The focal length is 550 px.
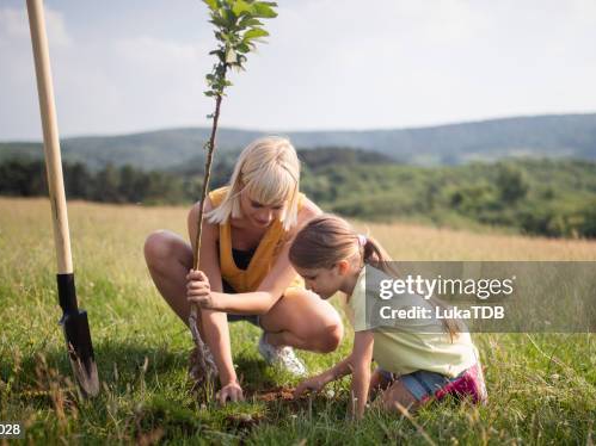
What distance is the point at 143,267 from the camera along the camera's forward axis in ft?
18.6

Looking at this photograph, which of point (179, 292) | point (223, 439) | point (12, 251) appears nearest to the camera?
point (223, 439)

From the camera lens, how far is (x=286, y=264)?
9.78 ft

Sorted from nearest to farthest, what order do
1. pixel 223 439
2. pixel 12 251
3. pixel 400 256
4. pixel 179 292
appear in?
pixel 223 439, pixel 179 292, pixel 12 251, pixel 400 256

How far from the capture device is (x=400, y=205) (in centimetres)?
5025

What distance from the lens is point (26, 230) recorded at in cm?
796

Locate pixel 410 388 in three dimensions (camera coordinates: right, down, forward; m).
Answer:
(0.54, 0.80, 2.67)

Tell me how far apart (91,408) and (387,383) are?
153cm

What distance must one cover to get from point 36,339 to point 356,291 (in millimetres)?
1956

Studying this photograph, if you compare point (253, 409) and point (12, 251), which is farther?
point (12, 251)

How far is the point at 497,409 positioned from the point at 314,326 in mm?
1047

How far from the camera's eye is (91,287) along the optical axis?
4.69 meters

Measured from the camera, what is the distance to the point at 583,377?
9.86 feet

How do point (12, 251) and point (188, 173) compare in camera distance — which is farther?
point (188, 173)

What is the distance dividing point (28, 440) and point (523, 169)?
54.9m

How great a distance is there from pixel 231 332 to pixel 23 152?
55323 millimetres

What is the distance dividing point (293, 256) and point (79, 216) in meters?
9.44

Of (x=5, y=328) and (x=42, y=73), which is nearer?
(x=42, y=73)

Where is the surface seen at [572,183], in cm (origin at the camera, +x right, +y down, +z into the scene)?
(2514, -366, 5054)

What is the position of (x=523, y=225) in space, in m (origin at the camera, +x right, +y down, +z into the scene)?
(16.52, 0.22, 40.42)

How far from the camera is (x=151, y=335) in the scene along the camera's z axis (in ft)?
12.1

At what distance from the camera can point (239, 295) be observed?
2780 mm

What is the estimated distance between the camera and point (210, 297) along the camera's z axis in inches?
102
